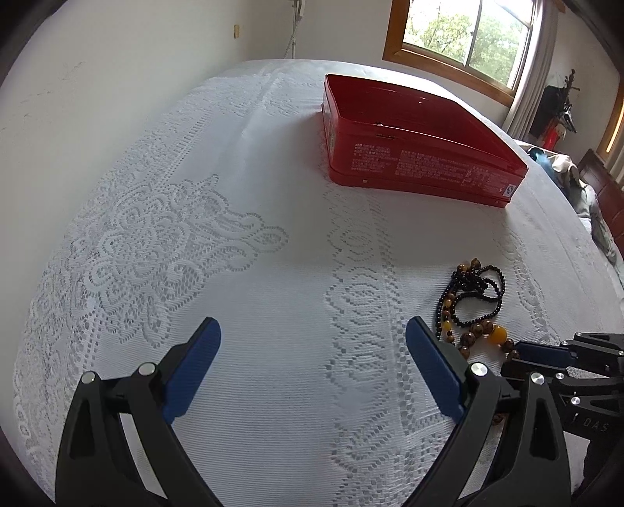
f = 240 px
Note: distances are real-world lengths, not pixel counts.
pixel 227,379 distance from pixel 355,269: 112 millimeters
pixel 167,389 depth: 60 millimeters
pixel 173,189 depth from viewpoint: 217 millimeters
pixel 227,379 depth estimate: 120 millimeters
